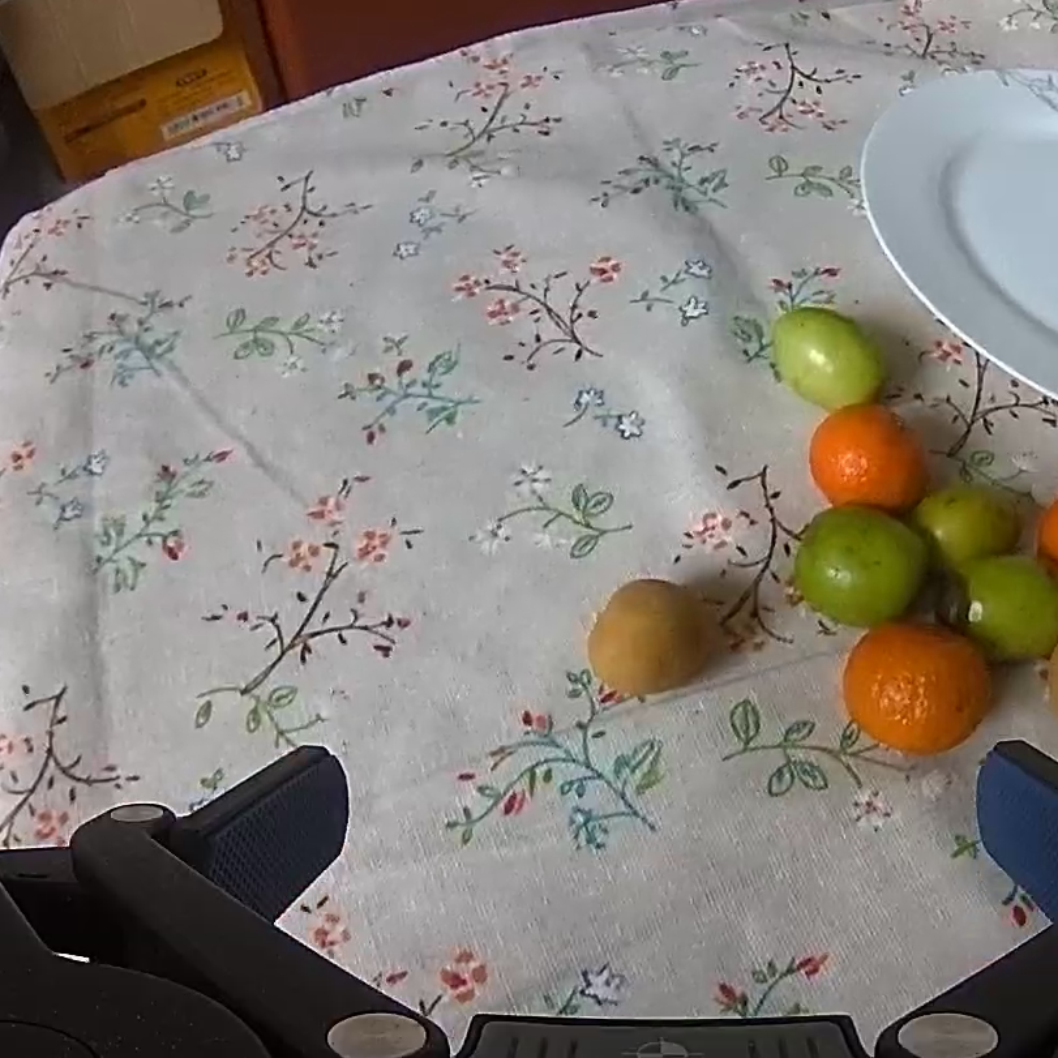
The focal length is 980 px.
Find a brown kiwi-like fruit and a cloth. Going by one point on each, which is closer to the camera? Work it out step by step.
Brown kiwi-like fruit: at (651, 639), depth ≈ 21.9 cm
Cloth: at (339, 403), depth ≈ 28.3 cm
Comparison: 21.9 < 28.3
Closer: brown kiwi-like fruit
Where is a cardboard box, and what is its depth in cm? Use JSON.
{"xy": [123, 56], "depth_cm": 41.6}
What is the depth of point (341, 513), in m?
0.261
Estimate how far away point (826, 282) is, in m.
0.312
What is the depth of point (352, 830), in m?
0.208
